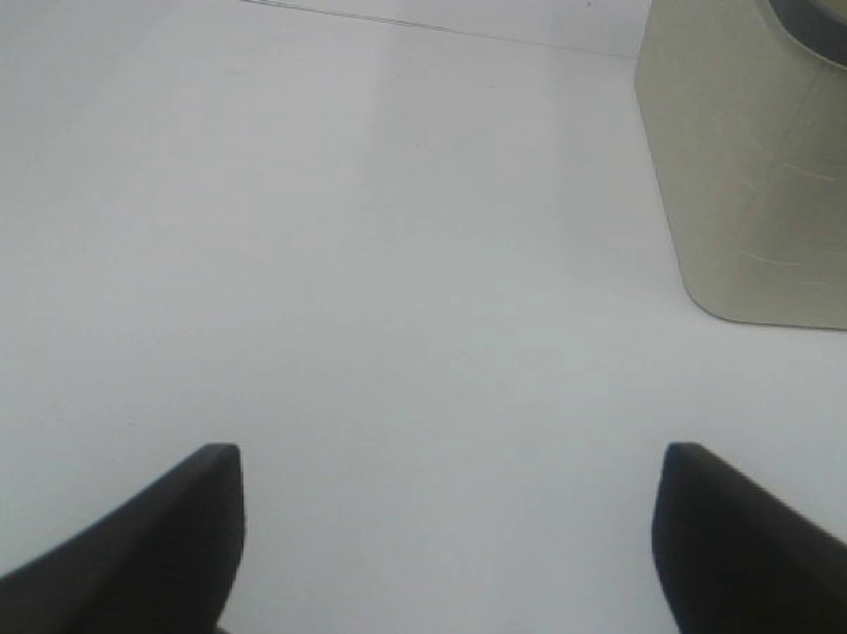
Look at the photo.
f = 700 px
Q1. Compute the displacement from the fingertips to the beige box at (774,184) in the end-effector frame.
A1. The TCP reaches the beige box at (774,184) after a tool-frame translation of 17.9 centimetres right, 0.1 centimetres up and 27.5 centimetres forward.

